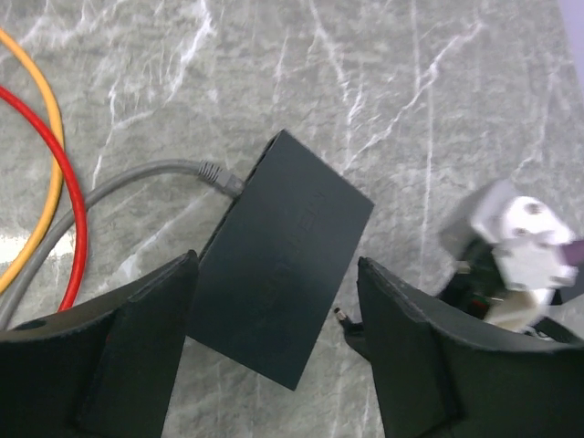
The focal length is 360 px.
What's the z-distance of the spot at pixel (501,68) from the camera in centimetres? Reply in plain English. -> I'd say 47.8 cm.
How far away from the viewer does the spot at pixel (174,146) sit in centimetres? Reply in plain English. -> Roughly 25.2 cm.
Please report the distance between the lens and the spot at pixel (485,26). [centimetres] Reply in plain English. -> 47.7 cm, roughly.
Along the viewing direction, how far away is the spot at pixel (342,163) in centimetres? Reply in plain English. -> It's roughly 32.1 cm from the lens.
